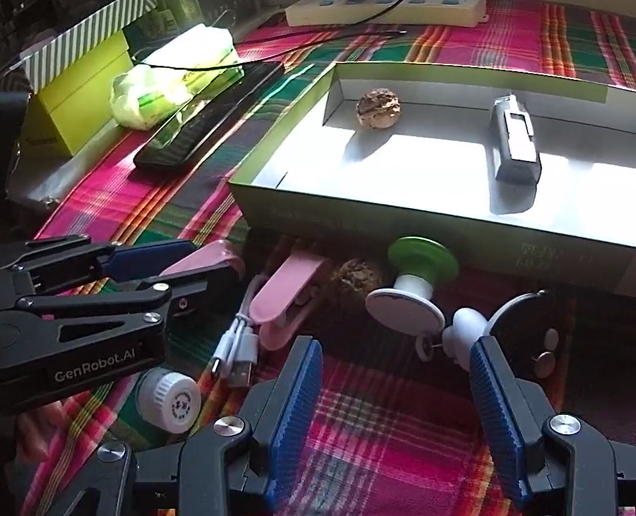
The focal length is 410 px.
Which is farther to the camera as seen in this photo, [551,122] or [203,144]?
[203,144]

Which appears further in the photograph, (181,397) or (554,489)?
(181,397)

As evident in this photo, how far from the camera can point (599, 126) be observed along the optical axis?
0.226 m

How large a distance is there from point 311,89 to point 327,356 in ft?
0.605

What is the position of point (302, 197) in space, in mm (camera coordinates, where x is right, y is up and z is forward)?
(-8, 30, 199)

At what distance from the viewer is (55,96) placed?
0.364 metres

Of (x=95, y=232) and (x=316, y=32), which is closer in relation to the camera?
(x=95, y=232)

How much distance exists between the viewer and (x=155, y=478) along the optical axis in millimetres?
71

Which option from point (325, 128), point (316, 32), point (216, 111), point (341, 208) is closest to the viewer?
point (341, 208)

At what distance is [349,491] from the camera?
0.463 feet

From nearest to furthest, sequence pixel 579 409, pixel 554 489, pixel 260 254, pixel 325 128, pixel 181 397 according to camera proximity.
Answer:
pixel 554 489 → pixel 579 409 → pixel 181 397 → pixel 260 254 → pixel 325 128

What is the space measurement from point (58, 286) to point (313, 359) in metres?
0.154

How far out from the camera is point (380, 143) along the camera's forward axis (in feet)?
0.871

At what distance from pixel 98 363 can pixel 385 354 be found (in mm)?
118

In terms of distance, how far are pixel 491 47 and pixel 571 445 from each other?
0.388 meters

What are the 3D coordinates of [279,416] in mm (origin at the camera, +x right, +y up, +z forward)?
(-9, -35, 85)

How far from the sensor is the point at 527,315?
0.446 ft

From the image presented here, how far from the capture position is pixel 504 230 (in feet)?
0.516

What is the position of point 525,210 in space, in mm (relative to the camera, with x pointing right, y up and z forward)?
(112, 26, 201)

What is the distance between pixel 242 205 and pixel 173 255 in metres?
0.049

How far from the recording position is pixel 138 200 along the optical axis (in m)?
0.306

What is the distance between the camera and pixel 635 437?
0.381 feet

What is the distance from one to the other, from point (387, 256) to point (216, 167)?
0.174 m
